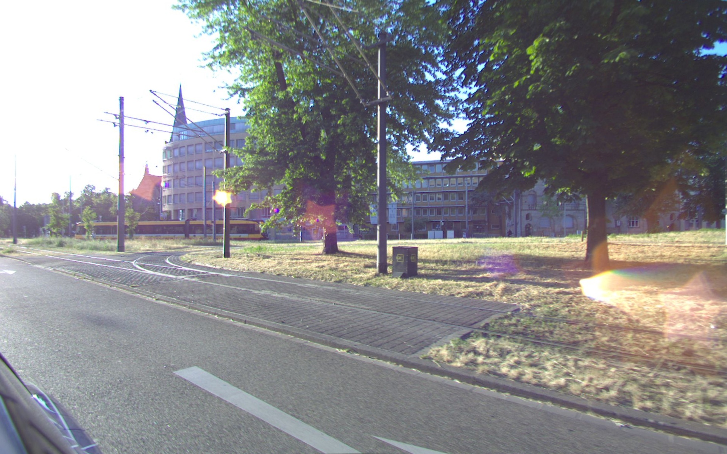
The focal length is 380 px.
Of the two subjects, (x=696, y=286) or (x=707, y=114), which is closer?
(x=696, y=286)

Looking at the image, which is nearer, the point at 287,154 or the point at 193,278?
the point at 193,278

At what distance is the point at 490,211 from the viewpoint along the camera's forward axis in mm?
79434

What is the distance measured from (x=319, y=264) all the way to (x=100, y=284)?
22.3ft

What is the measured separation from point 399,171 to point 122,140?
21.5 m

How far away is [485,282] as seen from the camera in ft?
30.6

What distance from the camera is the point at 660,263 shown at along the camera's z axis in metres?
10.9

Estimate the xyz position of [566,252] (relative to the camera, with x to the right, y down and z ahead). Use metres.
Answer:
(8.43, 1.04, 15.28)

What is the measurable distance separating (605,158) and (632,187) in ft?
3.49

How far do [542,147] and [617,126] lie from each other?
1.96 m

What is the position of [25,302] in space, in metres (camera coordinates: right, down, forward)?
(-7.51, 1.69, 8.54)

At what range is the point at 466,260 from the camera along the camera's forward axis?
1378 cm

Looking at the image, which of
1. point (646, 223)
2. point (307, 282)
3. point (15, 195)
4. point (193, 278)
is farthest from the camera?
point (646, 223)

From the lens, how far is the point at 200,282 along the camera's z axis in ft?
37.2

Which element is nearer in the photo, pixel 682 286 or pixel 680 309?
pixel 680 309

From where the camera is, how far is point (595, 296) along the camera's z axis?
754 centimetres

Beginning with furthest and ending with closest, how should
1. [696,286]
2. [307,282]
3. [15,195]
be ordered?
[15,195], [307,282], [696,286]

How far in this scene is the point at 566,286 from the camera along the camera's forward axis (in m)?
8.48

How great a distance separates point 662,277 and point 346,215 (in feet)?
34.2

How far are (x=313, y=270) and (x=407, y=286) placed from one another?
3.98 metres

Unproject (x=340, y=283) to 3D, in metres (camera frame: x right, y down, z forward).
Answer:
(-0.50, 1.60, 10.70)

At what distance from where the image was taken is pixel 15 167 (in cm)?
4900

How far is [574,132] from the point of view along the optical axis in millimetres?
10275
